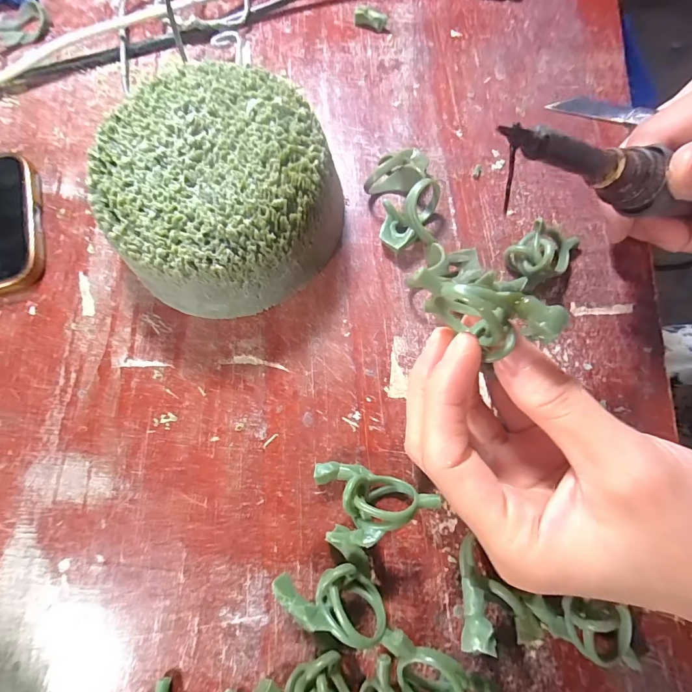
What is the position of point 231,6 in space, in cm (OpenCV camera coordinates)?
(-7.0, -20.8, 23.6)

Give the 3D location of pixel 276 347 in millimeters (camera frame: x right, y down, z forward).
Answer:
(-33, 1, 184)

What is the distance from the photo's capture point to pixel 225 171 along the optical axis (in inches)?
6.13

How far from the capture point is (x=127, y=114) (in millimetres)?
164

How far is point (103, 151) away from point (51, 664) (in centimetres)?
21.1

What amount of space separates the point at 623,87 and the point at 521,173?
0.264 feet

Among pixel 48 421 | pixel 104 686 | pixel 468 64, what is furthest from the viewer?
pixel 468 64

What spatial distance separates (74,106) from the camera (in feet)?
0.726

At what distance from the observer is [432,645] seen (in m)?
0.151

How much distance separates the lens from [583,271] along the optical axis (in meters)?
0.187

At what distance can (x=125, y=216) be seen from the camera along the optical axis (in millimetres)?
156

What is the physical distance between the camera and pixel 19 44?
232 mm

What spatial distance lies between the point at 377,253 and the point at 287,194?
0.058 meters

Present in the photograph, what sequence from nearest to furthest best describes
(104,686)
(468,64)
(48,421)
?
(104,686) < (48,421) < (468,64)

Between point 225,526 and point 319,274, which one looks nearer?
point 225,526

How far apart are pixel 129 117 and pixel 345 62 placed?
5.08 inches

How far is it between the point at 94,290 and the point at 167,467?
0.320 feet

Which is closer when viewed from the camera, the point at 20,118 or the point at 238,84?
the point at 238,84

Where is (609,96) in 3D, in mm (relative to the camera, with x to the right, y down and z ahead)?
(146, -138, 214)

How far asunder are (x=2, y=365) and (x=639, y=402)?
0.296 m

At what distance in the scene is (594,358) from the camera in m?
0.177

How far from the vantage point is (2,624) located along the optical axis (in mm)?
159

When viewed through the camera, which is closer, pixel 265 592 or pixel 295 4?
pixel 265 592
